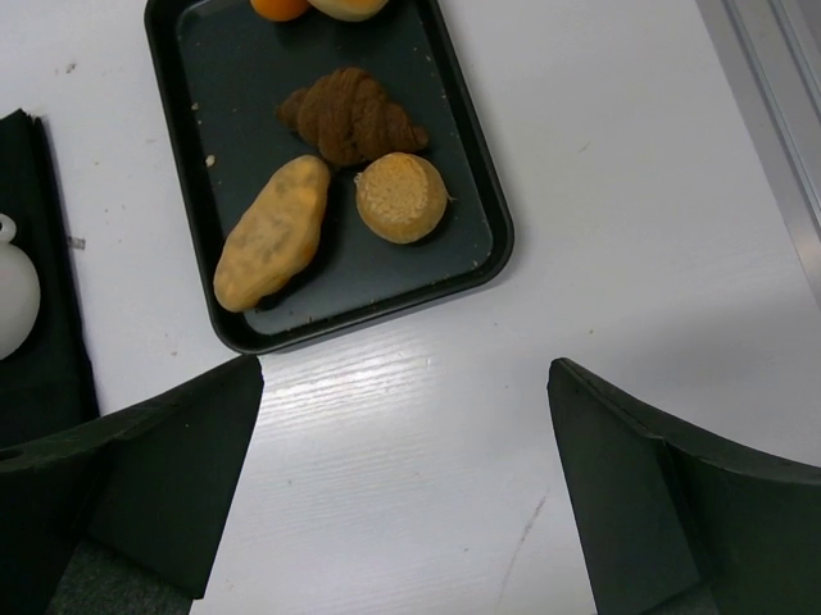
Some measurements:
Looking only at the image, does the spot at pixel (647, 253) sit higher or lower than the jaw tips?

The spot at pixel (647, 253) is higher in the image.

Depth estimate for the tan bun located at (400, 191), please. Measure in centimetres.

That's 35.3cm.

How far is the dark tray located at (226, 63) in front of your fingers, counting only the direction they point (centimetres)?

It's 35.8cm.

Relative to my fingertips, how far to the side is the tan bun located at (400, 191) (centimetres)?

1.0cm to the left.

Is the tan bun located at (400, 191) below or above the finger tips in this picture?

The tan bun located at (400, 191) appears above the finger tips in the picture.

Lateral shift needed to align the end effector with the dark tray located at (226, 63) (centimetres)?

Roughly 16.7cm to the left for the dark tray located at (226, 63).

